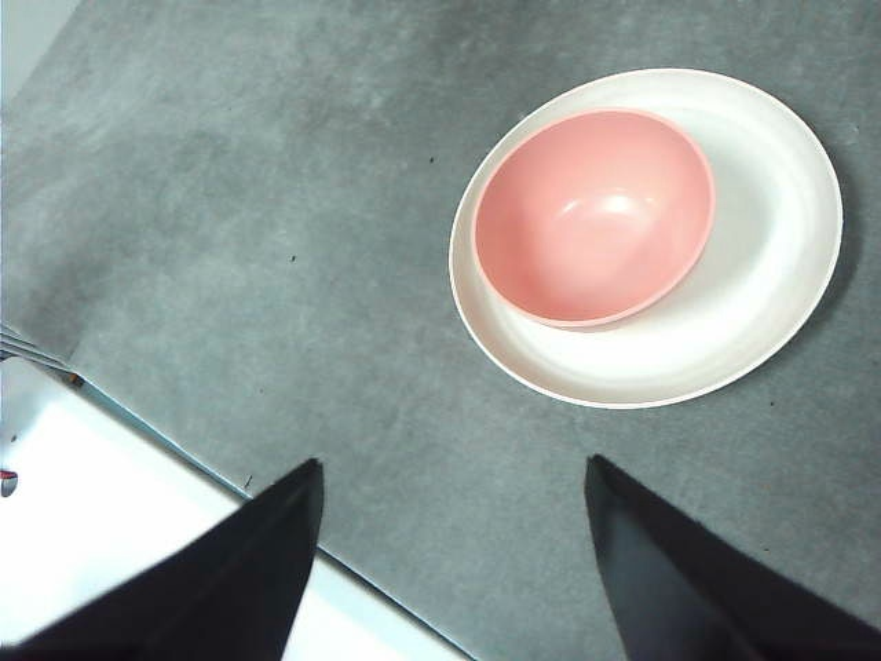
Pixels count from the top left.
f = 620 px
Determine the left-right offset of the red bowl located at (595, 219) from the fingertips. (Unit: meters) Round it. right 0.09 m
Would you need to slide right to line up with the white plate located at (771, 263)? yes
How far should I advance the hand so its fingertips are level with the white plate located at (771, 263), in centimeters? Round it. 21 cm
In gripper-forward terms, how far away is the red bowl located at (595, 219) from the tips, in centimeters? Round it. 27 cm
